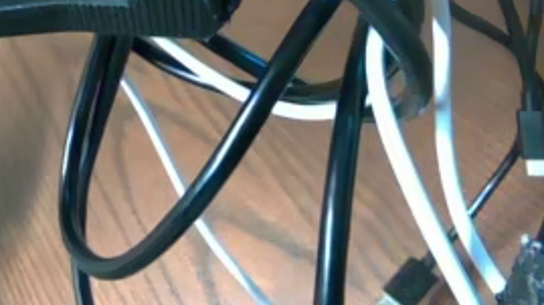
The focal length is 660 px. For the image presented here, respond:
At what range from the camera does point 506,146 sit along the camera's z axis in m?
0.356

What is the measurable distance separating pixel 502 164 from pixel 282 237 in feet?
0.394

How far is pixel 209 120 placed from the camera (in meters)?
0.434

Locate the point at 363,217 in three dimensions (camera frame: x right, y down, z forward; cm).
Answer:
(4.6, 3.3, 36.9)

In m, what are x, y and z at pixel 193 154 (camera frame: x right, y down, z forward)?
(-0.052, 0.001, 0.428)

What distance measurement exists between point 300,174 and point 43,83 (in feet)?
0.800

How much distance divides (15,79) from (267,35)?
9.15 inches

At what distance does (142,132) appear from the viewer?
1.482 feet

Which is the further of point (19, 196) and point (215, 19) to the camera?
point (19, 196)

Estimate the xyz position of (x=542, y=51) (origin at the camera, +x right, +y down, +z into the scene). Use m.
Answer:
(0.139, -0.054, 0.366)

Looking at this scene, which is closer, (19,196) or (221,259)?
(221,259)

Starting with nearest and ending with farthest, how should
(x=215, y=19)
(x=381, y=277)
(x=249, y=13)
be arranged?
(x=215, y=19) → (x=381, y=277) → (x=249, y=13)

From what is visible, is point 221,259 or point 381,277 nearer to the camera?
point 381,277

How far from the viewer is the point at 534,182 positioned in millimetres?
344

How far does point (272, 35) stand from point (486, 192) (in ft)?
0.558

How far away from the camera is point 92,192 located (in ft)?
1.469

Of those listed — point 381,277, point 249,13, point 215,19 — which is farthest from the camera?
point 249,13

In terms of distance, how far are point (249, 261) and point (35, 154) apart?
204 mm

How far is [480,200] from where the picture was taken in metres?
0.347

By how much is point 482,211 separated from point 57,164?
0.943ft

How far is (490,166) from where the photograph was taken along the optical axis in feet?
1.164

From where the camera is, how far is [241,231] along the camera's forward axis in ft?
1.291

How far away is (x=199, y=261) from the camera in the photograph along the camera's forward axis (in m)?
0.396
